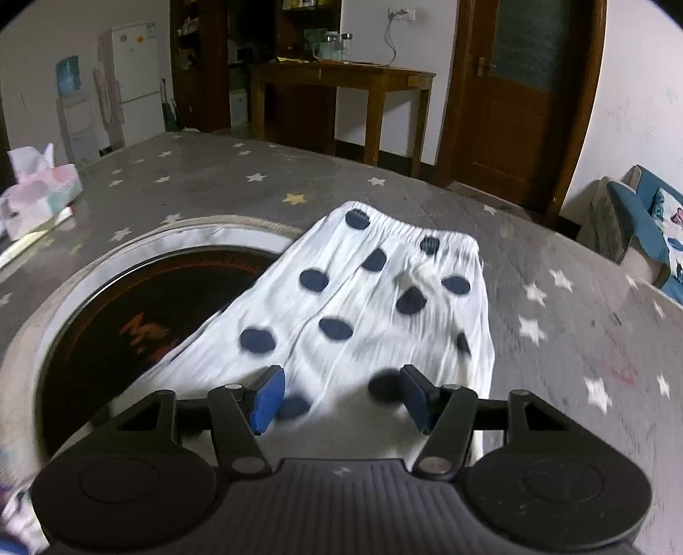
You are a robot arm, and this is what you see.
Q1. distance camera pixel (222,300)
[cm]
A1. roughly 21.2 centimetres

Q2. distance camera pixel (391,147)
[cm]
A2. roughly 200.7 centimetres

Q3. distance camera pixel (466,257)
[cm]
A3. roughly 21.8 centimetres

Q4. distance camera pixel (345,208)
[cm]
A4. roughly 24.4 centimetres

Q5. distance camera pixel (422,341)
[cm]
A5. roughly 17.6 centimetres

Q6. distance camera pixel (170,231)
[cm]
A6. roughly 27.2 centimetres

